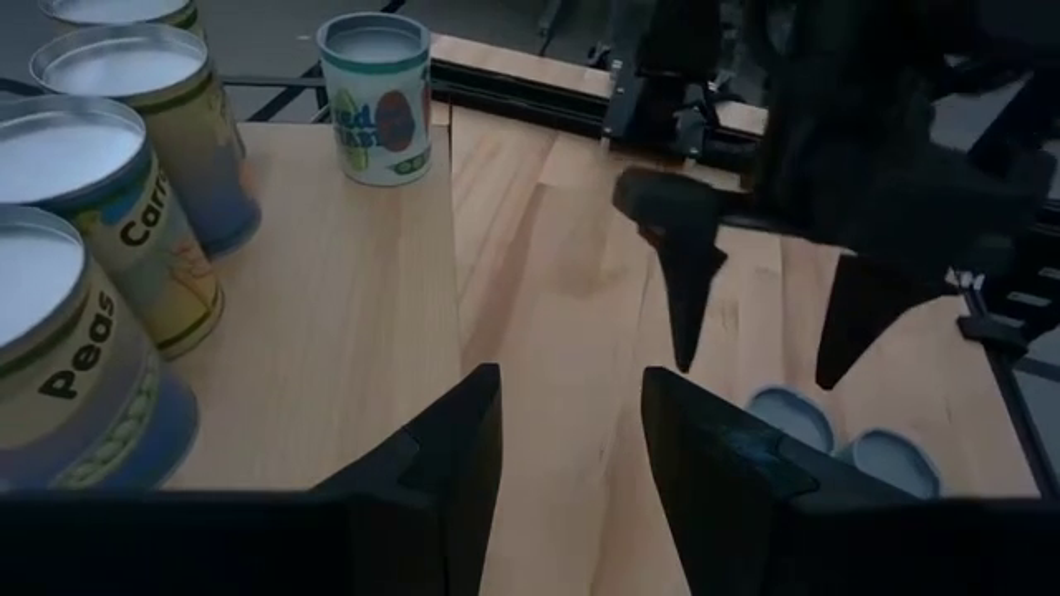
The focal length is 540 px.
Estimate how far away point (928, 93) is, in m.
0.215
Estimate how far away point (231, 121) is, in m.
0.276
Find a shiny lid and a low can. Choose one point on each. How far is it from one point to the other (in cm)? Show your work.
Shiny lid: at (72, 138), depth ≈ 20.2 cm
Low can: at (373, 43), depth ≈ 31.1 cm
Offset in the image plane ≈ 12.1 cm
Depth offset = 31.1 − 20.2 = 10.9 cm
Straight-line distance = √(offset in the image plane² + depth offset²) = √(12.1² + 10.9²) = 16.3 cm
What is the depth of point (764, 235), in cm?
60.2
